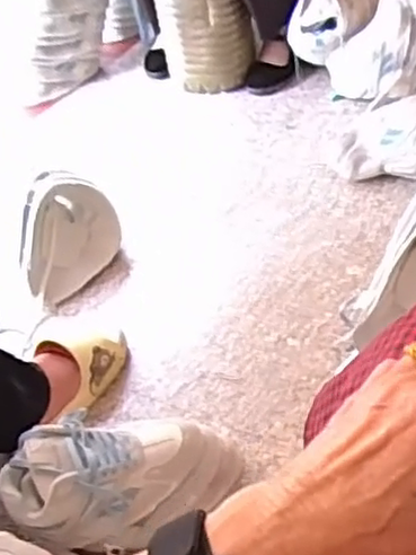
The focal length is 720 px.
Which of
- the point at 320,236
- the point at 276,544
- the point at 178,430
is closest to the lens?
the point at 276,544

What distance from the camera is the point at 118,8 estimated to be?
6.270 ft

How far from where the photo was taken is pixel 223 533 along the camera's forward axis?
0.932 feet

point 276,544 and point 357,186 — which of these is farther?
point 357,186

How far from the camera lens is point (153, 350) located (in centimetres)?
118.9

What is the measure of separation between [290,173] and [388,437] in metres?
1.169

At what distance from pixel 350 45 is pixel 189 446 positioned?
3.326ft

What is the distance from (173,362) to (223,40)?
830mm

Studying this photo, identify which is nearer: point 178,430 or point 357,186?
point 178,430

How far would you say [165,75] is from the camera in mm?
1802

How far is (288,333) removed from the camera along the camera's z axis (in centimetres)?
110.8

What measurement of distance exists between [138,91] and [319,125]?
1.612 ft

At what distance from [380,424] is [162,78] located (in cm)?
161.3

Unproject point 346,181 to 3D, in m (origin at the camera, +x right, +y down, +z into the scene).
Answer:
(0.263, -0.176, 1.360)

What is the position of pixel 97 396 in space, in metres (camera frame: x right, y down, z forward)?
(-0.158, 0.176, 1.056)

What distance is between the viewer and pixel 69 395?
40.33 inches

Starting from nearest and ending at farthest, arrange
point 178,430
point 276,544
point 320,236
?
point 276,544 < point 178,430 < point 320,236

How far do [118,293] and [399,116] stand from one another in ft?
1.911

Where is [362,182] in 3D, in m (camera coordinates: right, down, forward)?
(0.292, -0.174, 1.355)

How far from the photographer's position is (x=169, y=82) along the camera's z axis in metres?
1.791

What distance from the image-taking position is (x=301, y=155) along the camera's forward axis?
146.3cm

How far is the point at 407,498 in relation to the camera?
0.271 meters
